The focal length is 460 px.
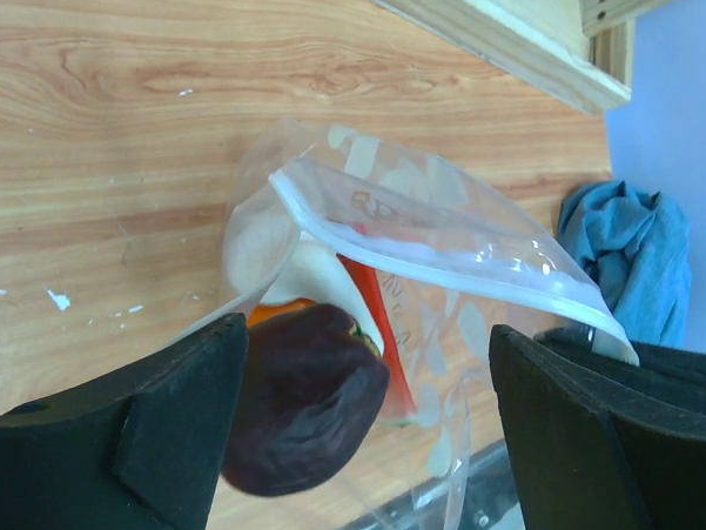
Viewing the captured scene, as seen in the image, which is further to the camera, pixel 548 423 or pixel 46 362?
pixel 46 362

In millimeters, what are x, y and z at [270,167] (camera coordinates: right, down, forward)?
(-61, -73, 348)

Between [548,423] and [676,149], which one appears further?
[676,149]

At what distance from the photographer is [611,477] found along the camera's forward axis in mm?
73

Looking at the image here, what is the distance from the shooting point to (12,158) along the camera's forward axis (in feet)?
0.894

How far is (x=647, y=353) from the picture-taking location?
120 millimetres

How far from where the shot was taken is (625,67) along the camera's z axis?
1.718 feet

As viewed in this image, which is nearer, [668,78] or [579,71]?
[579,71]

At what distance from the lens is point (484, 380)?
1.504ft

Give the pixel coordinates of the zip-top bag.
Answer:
[462, 329]

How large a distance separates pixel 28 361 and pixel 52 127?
0.141 meters

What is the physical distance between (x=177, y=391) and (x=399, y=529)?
0.373 m

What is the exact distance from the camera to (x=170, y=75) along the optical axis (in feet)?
1.045

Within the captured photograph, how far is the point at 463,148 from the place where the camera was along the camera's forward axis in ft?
1.493

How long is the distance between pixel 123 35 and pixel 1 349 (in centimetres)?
20.8

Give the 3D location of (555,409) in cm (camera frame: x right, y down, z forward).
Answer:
(4.3, 3.1, 9.6)

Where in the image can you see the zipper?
(457, 279)

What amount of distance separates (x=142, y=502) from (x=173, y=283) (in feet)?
0.805

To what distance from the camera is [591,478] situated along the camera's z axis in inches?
3.14
